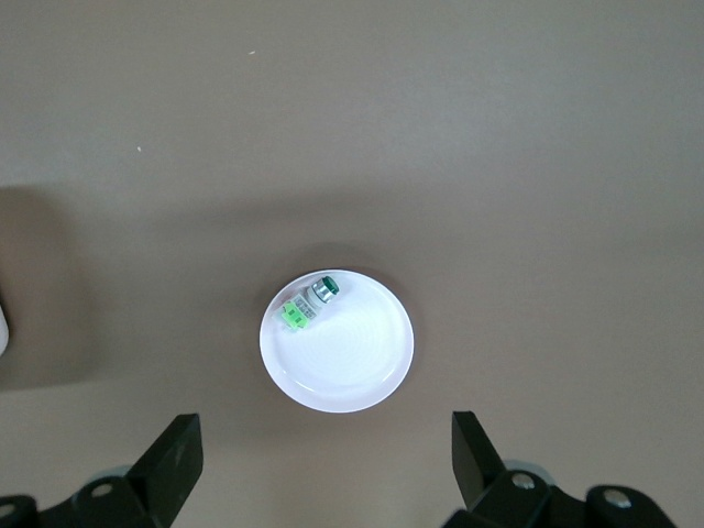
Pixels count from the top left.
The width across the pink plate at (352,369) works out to 19 centimetres.
